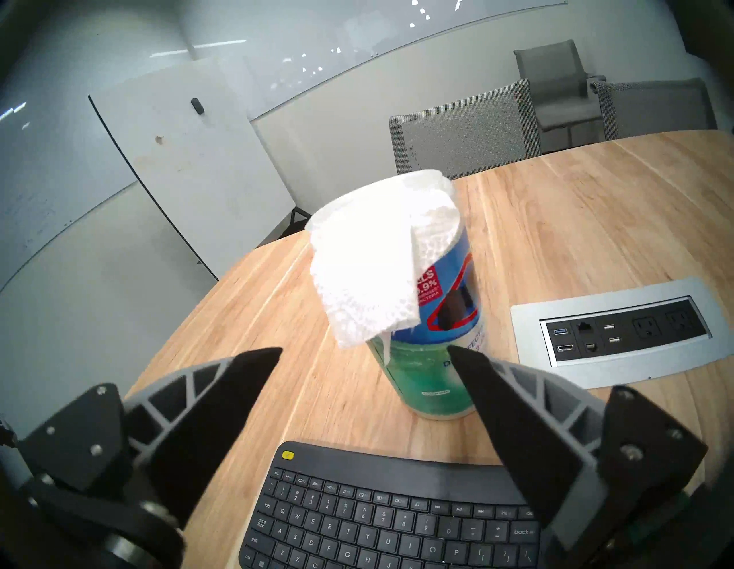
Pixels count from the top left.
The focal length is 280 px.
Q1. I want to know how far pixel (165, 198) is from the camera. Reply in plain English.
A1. From the viewpoint of this photo, pixel (165, 198) is 62.1 in away.

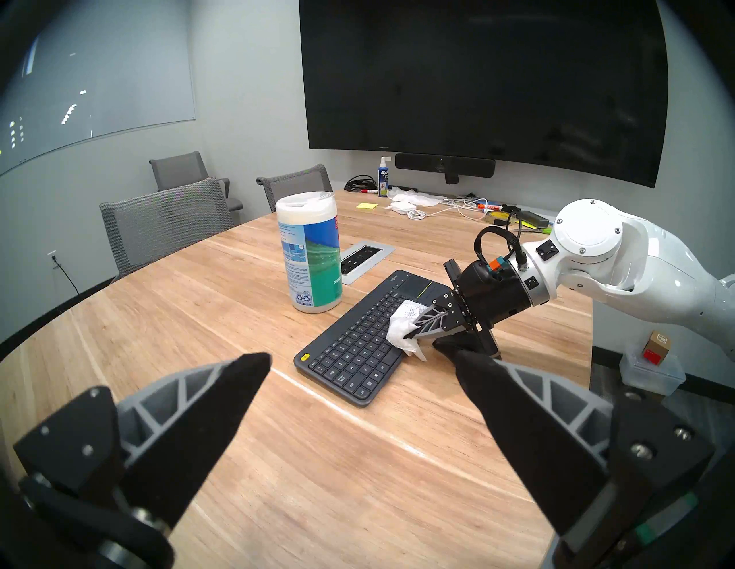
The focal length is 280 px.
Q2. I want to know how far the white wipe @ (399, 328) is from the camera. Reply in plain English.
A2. From the viewpoint of this photo, the white wipe @ (399, 328) is 16.6 in away.

